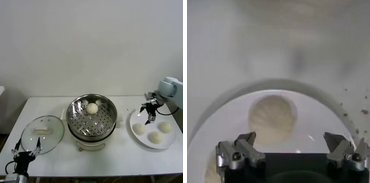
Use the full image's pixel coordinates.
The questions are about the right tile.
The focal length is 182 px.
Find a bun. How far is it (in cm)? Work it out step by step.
Position in the image: (272, 115)
Opposite edges: (272, 95), (272, 144)
Size in pixels = 144 − 95 = 49 px
Actual size ≈ 9.0 cm
Depth = focal length × actual size / size in pixels = 182 × 9.0 / 49 = 33.4 cm
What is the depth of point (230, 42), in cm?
34.3
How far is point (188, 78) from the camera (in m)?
0.333
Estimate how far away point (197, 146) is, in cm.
30.6
